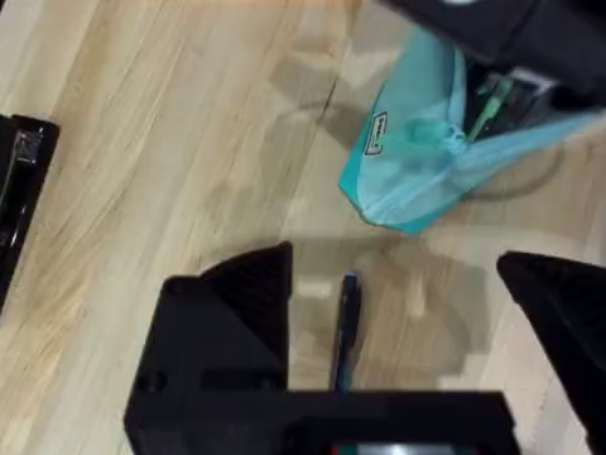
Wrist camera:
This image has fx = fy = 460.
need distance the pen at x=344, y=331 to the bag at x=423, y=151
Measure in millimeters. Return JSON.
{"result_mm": 152}

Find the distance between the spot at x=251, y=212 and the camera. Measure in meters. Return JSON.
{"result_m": 0.379}

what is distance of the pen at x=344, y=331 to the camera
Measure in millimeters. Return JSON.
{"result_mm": 357}

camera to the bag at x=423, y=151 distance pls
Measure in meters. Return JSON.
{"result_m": 0.286}

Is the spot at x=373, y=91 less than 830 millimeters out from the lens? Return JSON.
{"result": true}

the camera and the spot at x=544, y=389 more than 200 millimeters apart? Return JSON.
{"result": true}

